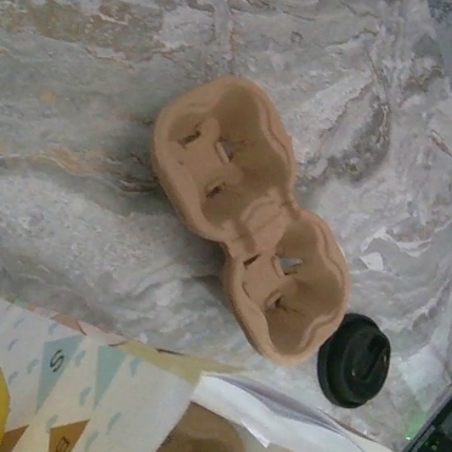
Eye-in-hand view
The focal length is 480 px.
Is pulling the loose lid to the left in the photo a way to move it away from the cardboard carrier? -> No
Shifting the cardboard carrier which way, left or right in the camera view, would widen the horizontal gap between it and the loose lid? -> Left
